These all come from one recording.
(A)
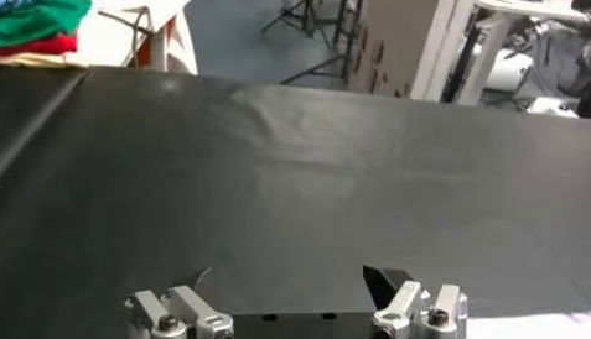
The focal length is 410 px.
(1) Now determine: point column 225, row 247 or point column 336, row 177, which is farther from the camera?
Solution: point column 336, row 177
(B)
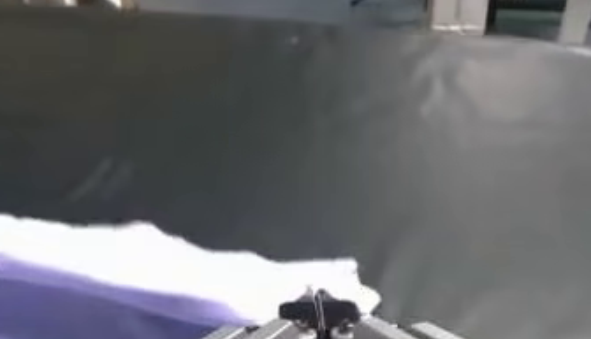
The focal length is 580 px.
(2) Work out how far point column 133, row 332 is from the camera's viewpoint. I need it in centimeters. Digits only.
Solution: 30
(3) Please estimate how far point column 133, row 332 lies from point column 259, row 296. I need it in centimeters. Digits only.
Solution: 9
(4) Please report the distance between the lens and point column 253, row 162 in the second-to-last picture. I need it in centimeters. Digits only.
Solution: 44
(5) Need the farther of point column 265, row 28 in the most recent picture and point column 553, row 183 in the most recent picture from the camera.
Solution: point column 265, row 28 in the most recent picture
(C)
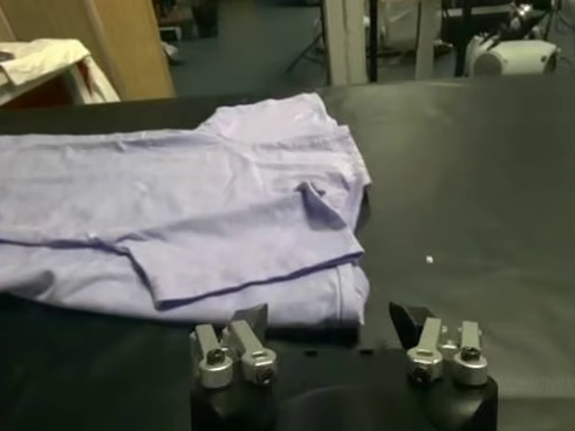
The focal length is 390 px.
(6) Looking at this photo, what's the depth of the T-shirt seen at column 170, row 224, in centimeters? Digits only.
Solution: 35
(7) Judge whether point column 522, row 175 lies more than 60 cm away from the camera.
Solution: No.
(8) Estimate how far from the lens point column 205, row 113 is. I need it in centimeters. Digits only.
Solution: 58
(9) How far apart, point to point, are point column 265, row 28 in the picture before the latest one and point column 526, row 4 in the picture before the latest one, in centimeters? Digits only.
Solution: 187
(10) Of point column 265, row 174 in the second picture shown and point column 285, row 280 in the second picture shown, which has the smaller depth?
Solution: point column 285, row 280 in the second picture shown
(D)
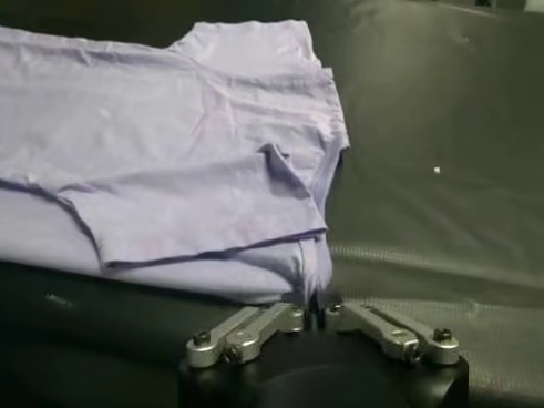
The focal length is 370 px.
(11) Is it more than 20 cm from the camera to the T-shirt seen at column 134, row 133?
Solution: Yes.
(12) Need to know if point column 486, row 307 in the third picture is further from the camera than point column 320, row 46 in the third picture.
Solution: No.
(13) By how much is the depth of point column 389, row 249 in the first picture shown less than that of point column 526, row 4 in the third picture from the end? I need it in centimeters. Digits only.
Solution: 177
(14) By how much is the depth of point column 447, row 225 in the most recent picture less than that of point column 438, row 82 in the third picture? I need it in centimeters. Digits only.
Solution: 28
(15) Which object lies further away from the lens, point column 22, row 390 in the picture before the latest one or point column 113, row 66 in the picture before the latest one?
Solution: point column 113, row 66 in the picture before the latest one
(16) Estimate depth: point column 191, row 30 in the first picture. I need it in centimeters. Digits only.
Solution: 302
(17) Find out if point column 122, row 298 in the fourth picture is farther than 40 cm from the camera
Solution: No.
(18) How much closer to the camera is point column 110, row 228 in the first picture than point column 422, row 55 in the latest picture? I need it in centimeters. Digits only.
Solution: 12
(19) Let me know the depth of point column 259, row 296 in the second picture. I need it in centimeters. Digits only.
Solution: 25
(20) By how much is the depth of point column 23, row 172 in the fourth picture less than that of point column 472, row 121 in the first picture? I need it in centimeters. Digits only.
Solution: 29
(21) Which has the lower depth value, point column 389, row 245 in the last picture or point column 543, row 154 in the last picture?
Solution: point column 389, row 245 in the last picture
